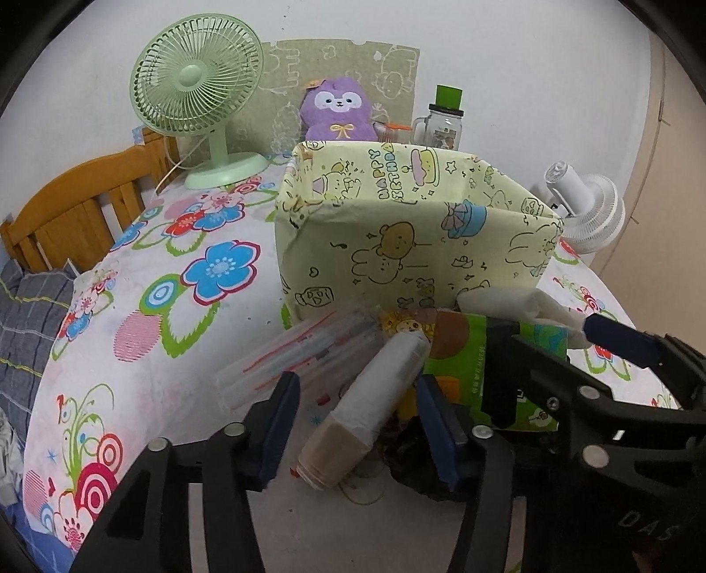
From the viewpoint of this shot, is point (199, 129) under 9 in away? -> nope
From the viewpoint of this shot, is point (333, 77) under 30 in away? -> yep
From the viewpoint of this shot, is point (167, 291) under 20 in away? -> yep
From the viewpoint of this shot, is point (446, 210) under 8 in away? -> yep
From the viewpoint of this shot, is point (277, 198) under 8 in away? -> yep
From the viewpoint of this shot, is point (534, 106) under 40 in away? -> yep
